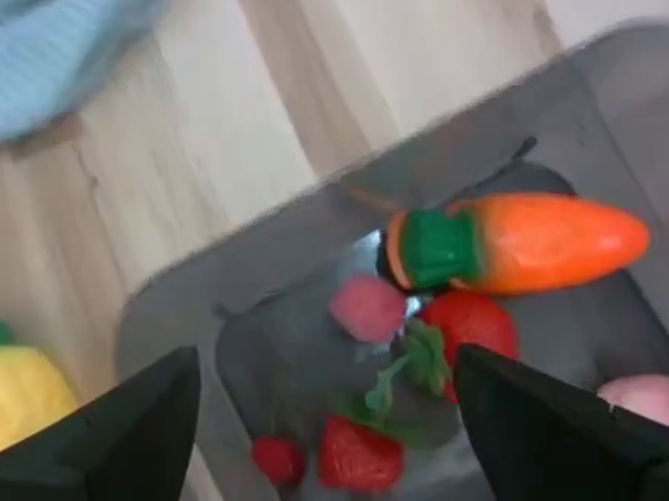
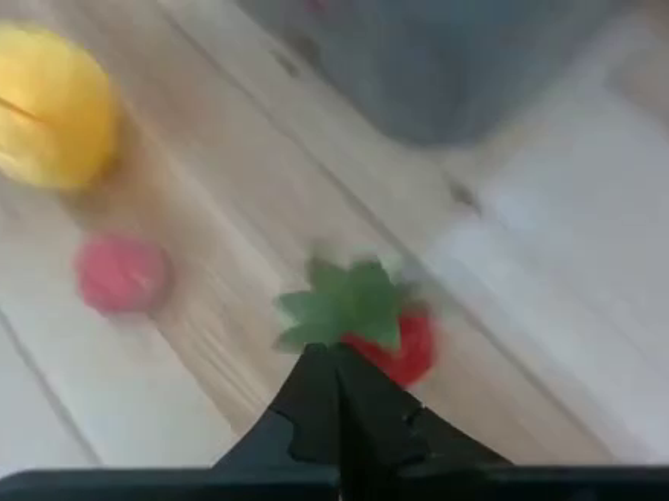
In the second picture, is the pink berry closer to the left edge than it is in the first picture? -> yes
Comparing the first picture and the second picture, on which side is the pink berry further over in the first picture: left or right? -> right
